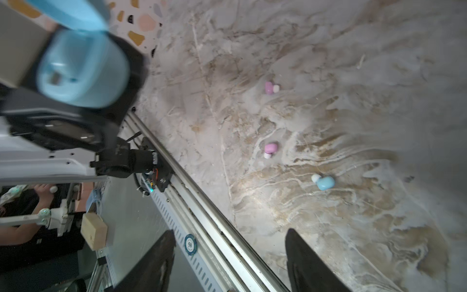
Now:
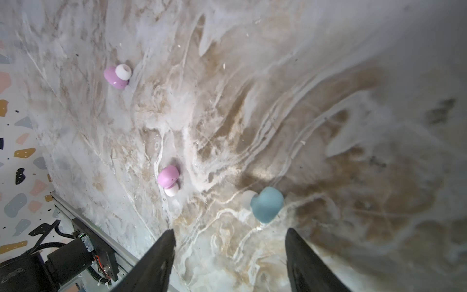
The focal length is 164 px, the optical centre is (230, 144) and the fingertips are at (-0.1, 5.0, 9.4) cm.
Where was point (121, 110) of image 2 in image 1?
[254, 101]
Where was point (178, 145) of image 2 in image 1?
[285, 137]
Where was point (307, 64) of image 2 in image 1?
[372, 140]
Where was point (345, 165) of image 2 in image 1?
[368, 182]
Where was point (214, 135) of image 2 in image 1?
[311, 143]
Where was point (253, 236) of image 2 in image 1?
[304, 197]
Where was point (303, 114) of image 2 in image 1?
[361, 156]
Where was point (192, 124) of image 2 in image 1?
[301, 132]
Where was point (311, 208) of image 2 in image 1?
[344, 194]
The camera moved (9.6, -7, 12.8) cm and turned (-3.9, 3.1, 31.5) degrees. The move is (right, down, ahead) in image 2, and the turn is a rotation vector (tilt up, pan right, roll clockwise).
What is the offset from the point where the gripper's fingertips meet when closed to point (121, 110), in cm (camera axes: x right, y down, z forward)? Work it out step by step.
In image 1: (254, 101)
Lens distortion: small
With the camera's turn undone = (254, 101) rotated by (3.9, -3.1, -31.5) degrees = (216, 85)
Disparity in x = 216 - 121 = 95 px
Pixels from centre = 216 - 230 = -14 px
Depth = (focal length × move right - pixels from centre × move ahead) / disparity = (164 × 9.6 - (-14) × 12.8) / 95 = (1574.4 - (-179.2)) / 95 = 1753.6 / 95 = 18.5 cm
Right of the camera ≈ -12.4 cm
Down from the camera ≈ -3.6 cm
From the fingertips = (right, down, depth) - fingertips = (-12.4, -3.6, 18.5) - (-0.1, 5.0, 9.4) = (-12.3, -8.6, 9.1) cm
Would the fingertips close on that exact spot? no
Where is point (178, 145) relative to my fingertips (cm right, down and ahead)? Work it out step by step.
In image 1: (285, 137)
Lens distortion: small
With the camera's turn undone = (285, 137) rotated by (3.9, -3.1, -31.5) degrees = (262, 101)
Disparity in x = 262 - 178 = 84 px
Pixels from centre = 262 - 230 = 32 px
Depth = (focal length × move right - pixels from centre × move ahead) / disparity = (164 × 9.6 - 32 × 12.8) / 84 = (1574.4 - 409.6) / 84 = 1164.8 / 84 = 13.9 cm
Right of the camera = (x - centre x) × depth / focal length = (178 - 230) × 13.9 / 164 = -4.4 cm
Down from the camera = (y - centre y) × depth / focal length = (145 - 144) × 13.9 / 164 = 0.1 cm
From the fingertips = (right, down, depth) - fingertips = (-4.4, 0.1, 13.9) - (-0.1, 5.0, 9.4) = (-4.3, -4.9, 4.5) cm
Would the fingertips close on that exact spot? no
